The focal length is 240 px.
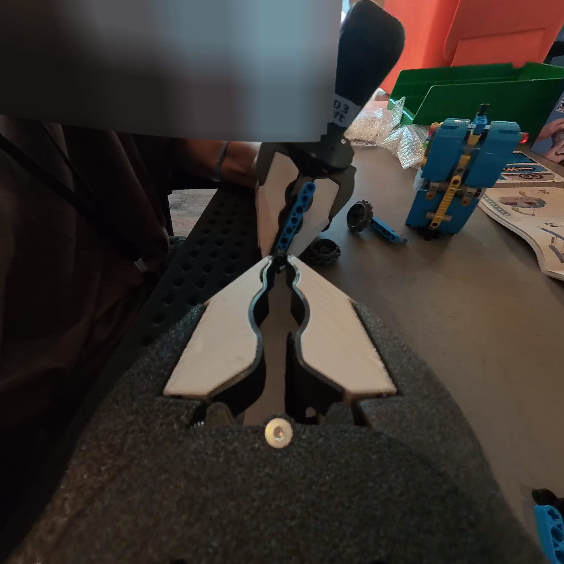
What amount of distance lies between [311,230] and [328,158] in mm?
77

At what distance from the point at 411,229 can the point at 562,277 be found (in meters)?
0.145

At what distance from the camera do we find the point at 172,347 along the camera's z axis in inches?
3.00

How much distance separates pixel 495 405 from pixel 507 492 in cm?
5.0

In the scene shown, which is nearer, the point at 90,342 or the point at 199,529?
the point at 199,529

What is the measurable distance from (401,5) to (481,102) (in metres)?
0.480

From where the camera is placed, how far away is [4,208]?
0.190 metres

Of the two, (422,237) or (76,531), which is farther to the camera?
(422,237)

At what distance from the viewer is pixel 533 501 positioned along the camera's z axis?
133mm

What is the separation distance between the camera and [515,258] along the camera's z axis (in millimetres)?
263

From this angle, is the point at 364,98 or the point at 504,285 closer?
the point at 364,98

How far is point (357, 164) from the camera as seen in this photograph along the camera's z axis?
458 millimetres

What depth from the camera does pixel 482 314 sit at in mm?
218

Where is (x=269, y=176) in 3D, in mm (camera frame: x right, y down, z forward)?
(-10, -86, 193)

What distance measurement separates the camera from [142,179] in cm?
35.1

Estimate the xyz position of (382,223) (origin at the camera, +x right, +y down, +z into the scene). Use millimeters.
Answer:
(128, -74, 300)

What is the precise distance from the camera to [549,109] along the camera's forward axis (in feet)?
1.426

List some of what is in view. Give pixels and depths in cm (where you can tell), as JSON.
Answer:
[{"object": "booklet", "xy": [533, 229], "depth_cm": 27.2}, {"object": "blue built model", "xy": [458, 177], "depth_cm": 23.1}, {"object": "thin black axle", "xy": [279, 263]}]
